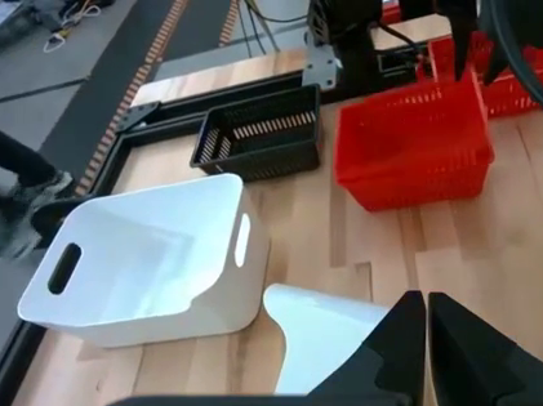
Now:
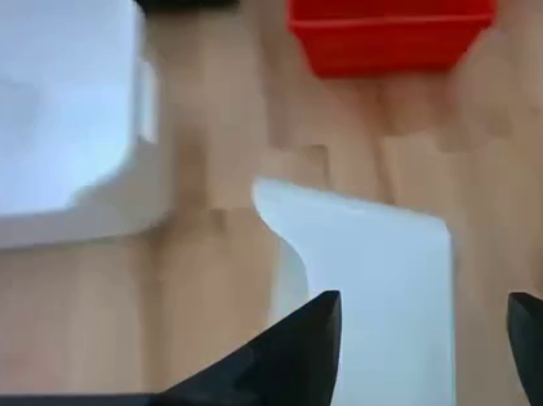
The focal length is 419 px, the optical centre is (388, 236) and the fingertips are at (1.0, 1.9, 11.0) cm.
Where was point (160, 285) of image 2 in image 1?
[242, 371]
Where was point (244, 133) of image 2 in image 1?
[313, 256]
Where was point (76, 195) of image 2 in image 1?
[192, 302]
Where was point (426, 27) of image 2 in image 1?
[440, 169]
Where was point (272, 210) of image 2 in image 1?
[278, 304]
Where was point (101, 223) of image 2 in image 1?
[206, 322]
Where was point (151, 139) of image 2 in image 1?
[239, 264]
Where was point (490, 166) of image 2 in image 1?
[506, 271]
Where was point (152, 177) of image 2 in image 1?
[243, 290]
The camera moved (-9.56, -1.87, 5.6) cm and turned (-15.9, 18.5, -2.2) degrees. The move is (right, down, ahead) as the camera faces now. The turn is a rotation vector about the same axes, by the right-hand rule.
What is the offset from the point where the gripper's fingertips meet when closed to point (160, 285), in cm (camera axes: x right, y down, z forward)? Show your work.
In image 1: (242, 371)
Lens distortion: small
With the camera's turn undone = (242, 371) rotated by (15.9, -18.5, 2.2) degrees = (73, 253)
Parallax in x = 73 - 160 = -87 px
Pixels from centre = 73 - 388 = -315 px
Depth = (focal length * move right - pixels from centre * move ahead) / parallax = (419 * (-9.56) - (-315) * 5.6) / (-87) = (-4005.64 - (-1764)) / (-87) = -2241.64 / (-87) = 25.8 cm
Right of the camera = (x - centre x) * depth / focal length = (160 - 388) * 25.8 / 419 = -14.0 cm
Down from the camera = (y - centre y) * depth / focal length = (285 - 236) * 25.8 / 419 = 3.0 cm
From the fingertips = (right, down, depth) - fingertips = (-14.0, 3.0, 25.8) - (1.0, 1.9, 11.0) = (-15.0, 1.1, 14.8) cm
Between the fingers? no
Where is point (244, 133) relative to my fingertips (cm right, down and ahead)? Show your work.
In image 1: (313, 256)
Lens distortion: small
With the camera's turn undone = (313, 256) rotated by (15.9, -18.5, 2.2) degrees = (155, 126)
Parallax in x = 155 - 244 = -89 px
Pixels from centre = 155 - 388 = -233 px
Depth = (focal length * move right - pixels from centre * move ahead) / parallax = (419 * (-9.56) - (-233) * 5.6) / (-89) = (-4005.64 - (-1304.8)) / (-89) = -2700.84 / (-89) = 30.3 cm
Right of the camera = (x - centre x) * depth / focal length = (244 - 388) * 30.3 / 419 = -10.4 cm
Down from the camera = (y - centre y) * depth / focal length = (133 - 236) * 30.3 / 419 = -7.4 cm
From the fingertips = (right, down, depth) - fingertips = (-10.4, -7.4, 30.3) - (1.0, 1.9, 11.0) = (-11.4, -9.3, 19.3) cm
Between the fingers? no
